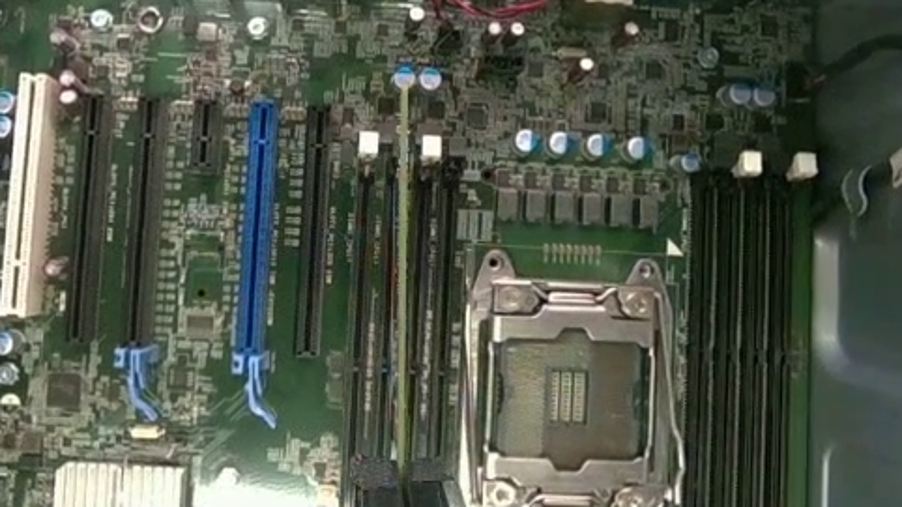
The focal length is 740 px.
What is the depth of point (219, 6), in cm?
27.6
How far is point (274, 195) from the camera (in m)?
0.269
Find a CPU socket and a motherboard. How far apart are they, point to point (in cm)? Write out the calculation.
CPU socket: pixel (571, 403), depth ≈ 26.5 cm
Motherboard: pixel (272, 240), depth ≈ 27.0 cm
Difference in the image plane ≈ 12.3 cm
Depth difference = 27.0 - 26.5 = 0.5 cm
Straight-line distance = √(difference in the image plane² + depth difference²) = √(12.3² + 0.5²) = 12.3 cm
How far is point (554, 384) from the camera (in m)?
0.266
